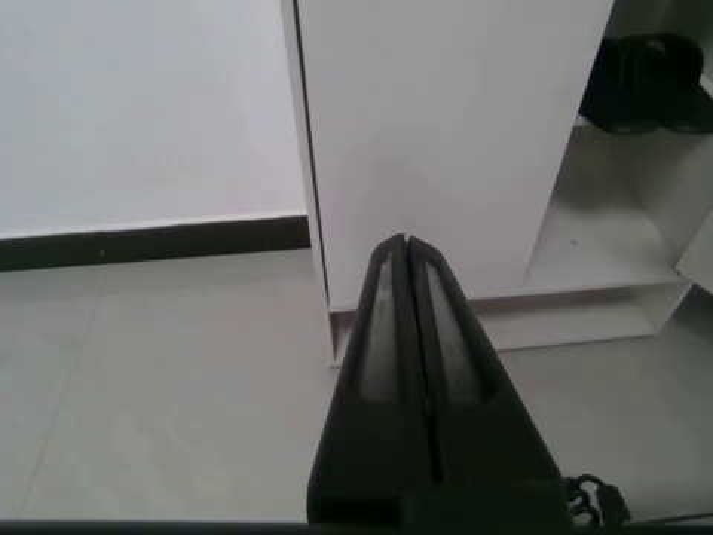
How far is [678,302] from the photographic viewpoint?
0.556m

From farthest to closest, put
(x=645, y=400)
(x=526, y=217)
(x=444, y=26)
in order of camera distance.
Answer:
(x=645, y=400), (x=526, y=217), (x=444, y=26)

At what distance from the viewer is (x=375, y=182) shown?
1.300ft

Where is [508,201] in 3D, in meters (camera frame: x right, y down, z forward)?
(0.134, -0.058, 0.423)

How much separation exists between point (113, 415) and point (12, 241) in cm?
29.4

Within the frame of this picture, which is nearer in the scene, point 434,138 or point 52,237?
point 434,138

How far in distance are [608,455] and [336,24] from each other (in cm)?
50.4

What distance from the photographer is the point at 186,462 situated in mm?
513

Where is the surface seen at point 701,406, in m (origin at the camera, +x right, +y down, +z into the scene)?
(0.403, 0.162, 0.548)

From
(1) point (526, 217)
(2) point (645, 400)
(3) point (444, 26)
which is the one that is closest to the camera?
(3) point (444, 26)

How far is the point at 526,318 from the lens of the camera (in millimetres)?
616

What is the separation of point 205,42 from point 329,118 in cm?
25.6

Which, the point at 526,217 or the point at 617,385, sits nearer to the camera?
the point at 526,217

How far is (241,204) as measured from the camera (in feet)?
2.158

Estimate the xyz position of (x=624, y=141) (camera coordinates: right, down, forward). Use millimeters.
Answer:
(346, -162, 615)

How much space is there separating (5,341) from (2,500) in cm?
21.2

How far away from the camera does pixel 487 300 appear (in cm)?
63.1

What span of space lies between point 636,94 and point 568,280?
7.78 inches

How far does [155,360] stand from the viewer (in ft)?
1.959

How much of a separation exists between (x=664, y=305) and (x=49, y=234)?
80.0 centimetres

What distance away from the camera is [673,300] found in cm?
55.6

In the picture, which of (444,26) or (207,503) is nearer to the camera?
(444,26)

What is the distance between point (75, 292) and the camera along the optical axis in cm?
66.9
